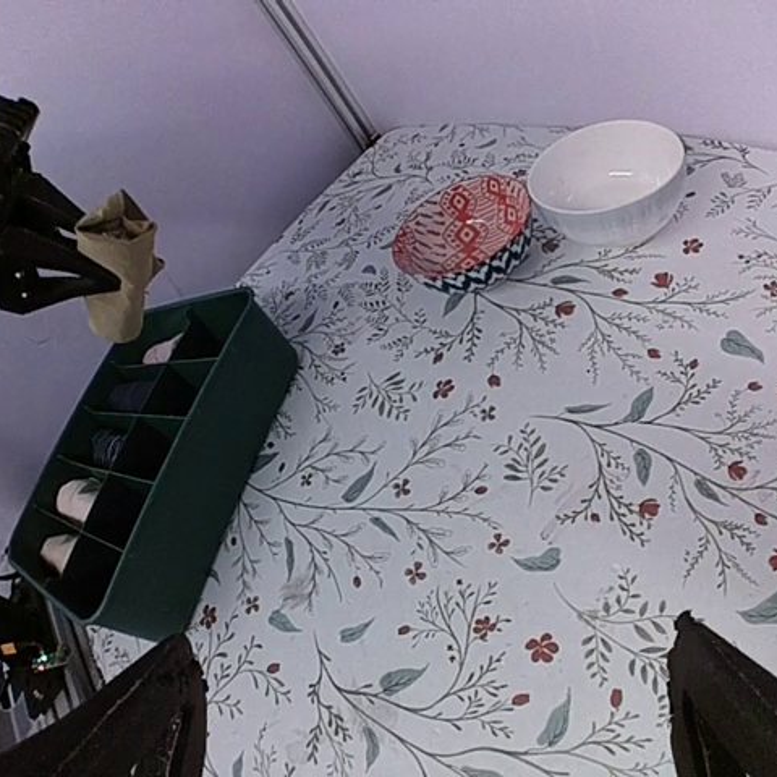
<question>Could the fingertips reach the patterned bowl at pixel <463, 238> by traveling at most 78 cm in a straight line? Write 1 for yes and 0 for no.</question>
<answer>1</answer>
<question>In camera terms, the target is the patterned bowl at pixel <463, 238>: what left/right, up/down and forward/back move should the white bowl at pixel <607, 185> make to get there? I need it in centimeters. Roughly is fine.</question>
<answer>11 left / 3 down / 6 forward</answer>
